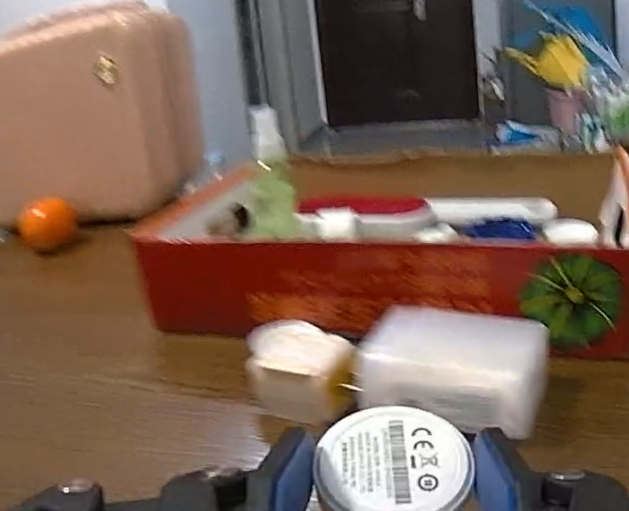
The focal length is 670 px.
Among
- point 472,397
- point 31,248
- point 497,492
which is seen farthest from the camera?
point 31,248

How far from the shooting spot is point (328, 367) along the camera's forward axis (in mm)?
326

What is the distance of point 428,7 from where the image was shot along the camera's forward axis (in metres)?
4.556

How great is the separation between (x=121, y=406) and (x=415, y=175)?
326 millimetres

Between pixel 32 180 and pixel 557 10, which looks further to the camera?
pixel 557 10

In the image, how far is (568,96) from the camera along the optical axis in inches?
96.96

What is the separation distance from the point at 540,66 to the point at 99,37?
233.4 centimetres

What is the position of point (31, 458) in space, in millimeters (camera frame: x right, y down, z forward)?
(-160, 110, 335)

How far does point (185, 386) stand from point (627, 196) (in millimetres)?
315

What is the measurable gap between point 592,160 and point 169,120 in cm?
44.4

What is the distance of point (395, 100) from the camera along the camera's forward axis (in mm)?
4867

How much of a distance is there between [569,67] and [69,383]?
251.0 centimetres

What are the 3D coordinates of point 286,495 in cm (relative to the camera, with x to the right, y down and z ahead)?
(-0.5, 3.8, 10.3)

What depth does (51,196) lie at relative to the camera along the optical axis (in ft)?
2.426

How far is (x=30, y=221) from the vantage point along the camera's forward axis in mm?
667

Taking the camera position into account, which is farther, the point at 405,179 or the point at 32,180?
the point at 32,180

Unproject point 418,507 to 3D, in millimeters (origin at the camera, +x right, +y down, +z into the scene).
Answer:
(19, 49, 120)

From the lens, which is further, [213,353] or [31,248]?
[31,248]

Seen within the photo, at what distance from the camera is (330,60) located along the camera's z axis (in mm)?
4883

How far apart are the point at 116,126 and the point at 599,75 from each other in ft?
6.497

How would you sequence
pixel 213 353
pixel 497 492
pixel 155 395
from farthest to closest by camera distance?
pixel 213 353, pixel 155 395, pixel 497 492

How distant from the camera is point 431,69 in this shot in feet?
15.438

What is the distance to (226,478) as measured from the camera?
0.100 meters
